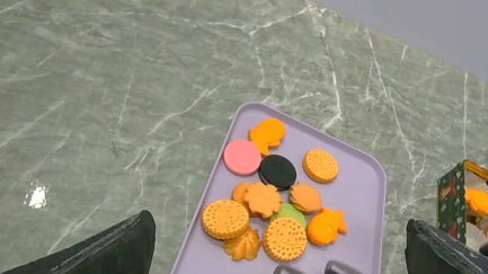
- Rejecting the object shown lower in the frame, which of the black cookie seen at (x=276, y=170) or the orange cookie seen at (x=286, y=239) would be chosen?
- The black cookie.
- Would the orange cookie seen at (x=286, y=239) have a bigger row number than the black cookie seen at (x=276, y=170) in an image array where row 0 is the top?
- Yes.
